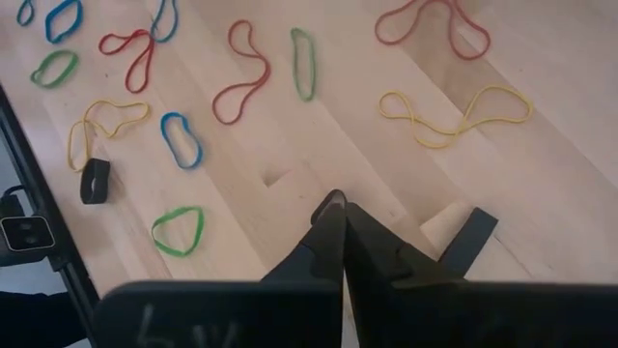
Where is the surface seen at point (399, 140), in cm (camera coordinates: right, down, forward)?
(8.7, -3.0, 29.3)

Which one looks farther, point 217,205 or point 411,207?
point 217,205

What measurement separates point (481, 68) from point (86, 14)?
482 mm

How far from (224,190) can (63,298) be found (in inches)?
9.61

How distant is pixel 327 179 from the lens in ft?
1.00

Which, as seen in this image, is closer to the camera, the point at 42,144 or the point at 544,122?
the point at 544,122

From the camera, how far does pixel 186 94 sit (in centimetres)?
35.7

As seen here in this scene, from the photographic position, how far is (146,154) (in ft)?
1.18

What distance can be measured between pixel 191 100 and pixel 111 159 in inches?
4.87

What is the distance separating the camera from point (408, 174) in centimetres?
28.7

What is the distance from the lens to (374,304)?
0.229 feet

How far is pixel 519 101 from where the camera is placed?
0.894 feet

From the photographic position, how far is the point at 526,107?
270 millimetres

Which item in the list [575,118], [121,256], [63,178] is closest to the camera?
[575,118]

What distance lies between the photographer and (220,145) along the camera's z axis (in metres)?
0.34

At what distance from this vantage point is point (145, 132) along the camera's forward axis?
36.4 centimetres

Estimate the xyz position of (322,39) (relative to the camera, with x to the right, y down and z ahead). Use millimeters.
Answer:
(16, -138, 326)

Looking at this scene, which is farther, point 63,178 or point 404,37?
point 63,178

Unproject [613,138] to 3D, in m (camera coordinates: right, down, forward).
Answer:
(0.249, -0.027, 0.252)

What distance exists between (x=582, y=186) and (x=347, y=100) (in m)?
0.21

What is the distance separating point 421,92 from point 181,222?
10.98 inches

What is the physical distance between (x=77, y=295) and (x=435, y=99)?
438 mm

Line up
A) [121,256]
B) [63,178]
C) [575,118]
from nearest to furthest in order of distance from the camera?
1. [575,118]
2. [121,256]
3. [63,178]
